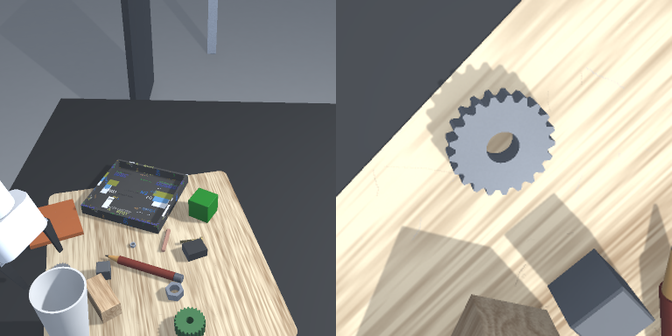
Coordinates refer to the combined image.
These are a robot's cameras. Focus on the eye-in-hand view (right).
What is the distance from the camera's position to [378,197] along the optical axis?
0.516 feet

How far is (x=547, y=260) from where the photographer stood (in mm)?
189

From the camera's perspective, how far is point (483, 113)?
0.146 m

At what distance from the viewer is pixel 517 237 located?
0.591 ft

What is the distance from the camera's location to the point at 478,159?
153mm

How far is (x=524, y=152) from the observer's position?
157 mm

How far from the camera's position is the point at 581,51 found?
0.154 metres

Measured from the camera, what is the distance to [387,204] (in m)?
0.159

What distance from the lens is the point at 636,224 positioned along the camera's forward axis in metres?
0.193
